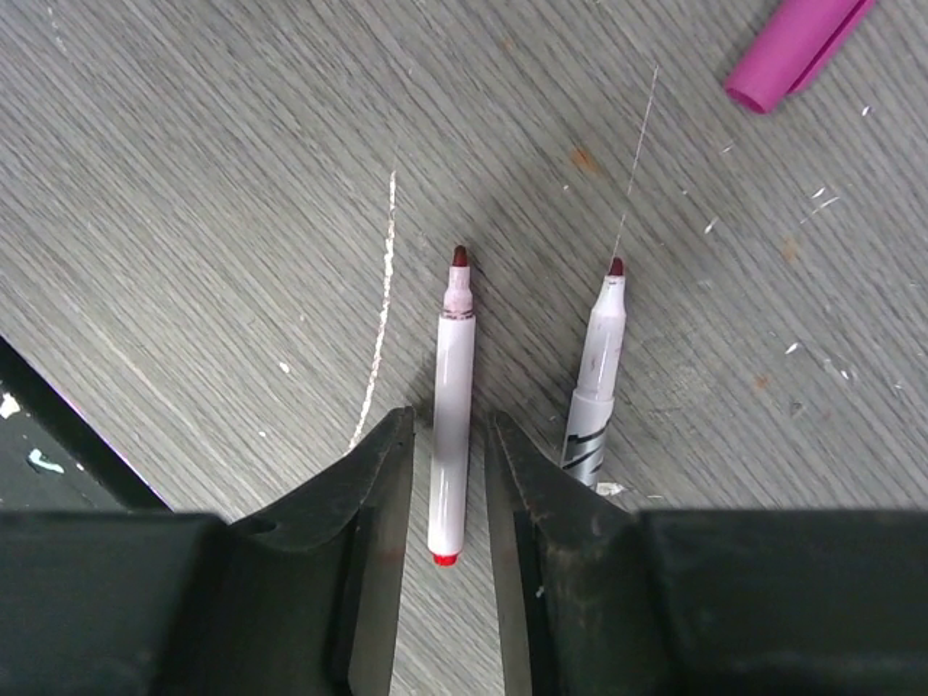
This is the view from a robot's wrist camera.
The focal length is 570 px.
> Sideways distance, fingertips to the magenta cap in inches? Answer in JSON. Positive means left.
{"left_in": -3}
> Would the gripper still be short of the magenta cap after advancing 0.5 in in the direction it points? Answer in JSON.
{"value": true}
